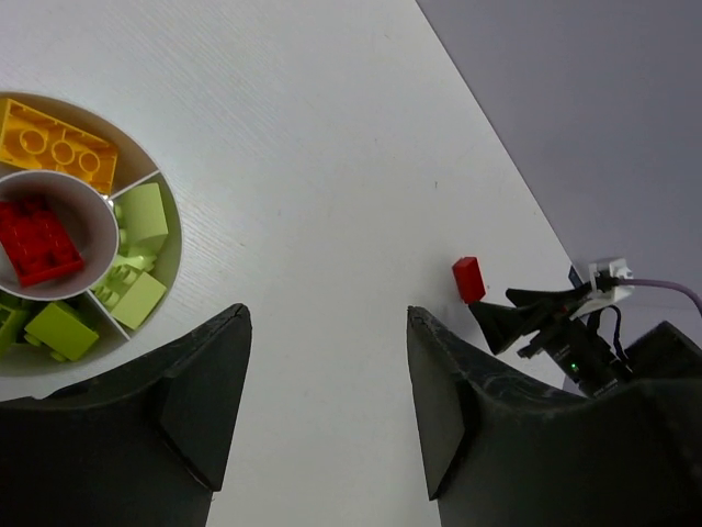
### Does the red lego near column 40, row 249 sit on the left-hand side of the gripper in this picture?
Yes

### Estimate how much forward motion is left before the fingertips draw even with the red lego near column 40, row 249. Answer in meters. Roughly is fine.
About 0.07 meters

